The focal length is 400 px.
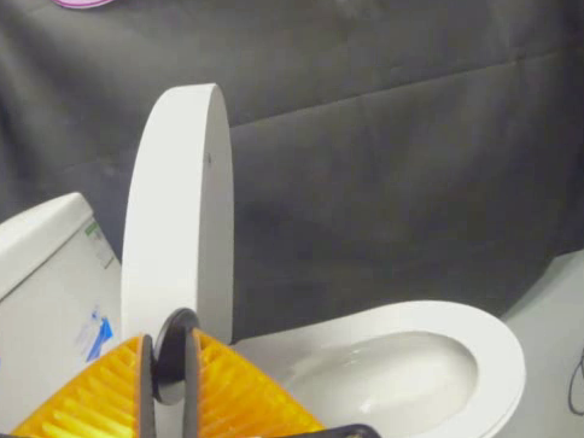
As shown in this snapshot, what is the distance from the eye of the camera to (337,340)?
21.48 inches

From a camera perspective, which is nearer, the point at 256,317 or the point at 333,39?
the point at 333,39

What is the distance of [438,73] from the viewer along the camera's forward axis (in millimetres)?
650

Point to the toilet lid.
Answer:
[176,203]

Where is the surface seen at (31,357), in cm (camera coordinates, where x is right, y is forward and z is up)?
(-20.5, 26.1, -14.2)

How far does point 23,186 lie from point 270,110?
19.56 inches

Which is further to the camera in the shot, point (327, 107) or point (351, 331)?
point (327, 107)

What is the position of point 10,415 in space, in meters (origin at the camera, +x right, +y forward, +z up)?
(-0.198, 0.214, -0.187)

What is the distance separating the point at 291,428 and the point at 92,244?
42.1cm

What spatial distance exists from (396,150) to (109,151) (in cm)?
54.3

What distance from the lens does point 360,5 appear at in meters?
0.599

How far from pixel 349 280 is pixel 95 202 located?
0.555 metres

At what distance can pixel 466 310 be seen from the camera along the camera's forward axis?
473 millimetres

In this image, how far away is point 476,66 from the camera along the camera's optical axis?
2.107 feet

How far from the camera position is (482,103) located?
2.195 feet

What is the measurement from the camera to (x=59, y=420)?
0.078 m

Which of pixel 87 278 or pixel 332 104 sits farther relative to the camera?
pixel 332 104

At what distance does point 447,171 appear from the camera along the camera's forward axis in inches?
28.49
